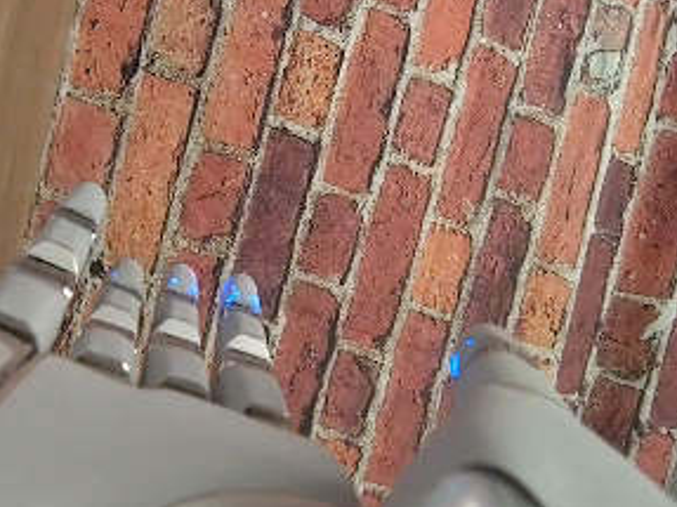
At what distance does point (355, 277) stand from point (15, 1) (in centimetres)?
39.4

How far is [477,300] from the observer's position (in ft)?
2.101

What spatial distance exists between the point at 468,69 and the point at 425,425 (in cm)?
37.0

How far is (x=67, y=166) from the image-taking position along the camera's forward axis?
1.549 ft

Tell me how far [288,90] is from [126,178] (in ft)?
0.615

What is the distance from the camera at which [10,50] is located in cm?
32.7

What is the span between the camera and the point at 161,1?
1.637 feet

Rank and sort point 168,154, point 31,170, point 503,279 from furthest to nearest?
point 503,279 → point 168,154 → point 31,170

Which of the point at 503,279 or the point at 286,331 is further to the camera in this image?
the point at 503,279

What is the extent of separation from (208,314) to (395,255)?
21.3 cm

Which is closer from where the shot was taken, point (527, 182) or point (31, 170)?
point (31, 170)

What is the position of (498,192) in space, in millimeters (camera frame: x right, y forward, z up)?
(172, 646, 63)

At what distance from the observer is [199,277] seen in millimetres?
522

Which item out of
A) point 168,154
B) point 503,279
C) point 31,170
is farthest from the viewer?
point 503,279

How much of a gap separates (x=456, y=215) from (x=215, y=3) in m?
0.334

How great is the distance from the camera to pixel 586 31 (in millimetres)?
682

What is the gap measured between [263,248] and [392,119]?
0.193 meters

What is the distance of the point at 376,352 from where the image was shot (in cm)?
59.5

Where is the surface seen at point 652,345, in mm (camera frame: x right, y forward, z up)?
(364, 719, -104)

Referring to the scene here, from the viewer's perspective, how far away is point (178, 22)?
1.659ft

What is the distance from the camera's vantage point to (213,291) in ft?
1.730

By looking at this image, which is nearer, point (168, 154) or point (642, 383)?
point (168, 154)

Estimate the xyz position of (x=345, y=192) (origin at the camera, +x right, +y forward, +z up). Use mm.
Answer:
(2, 577, 60)
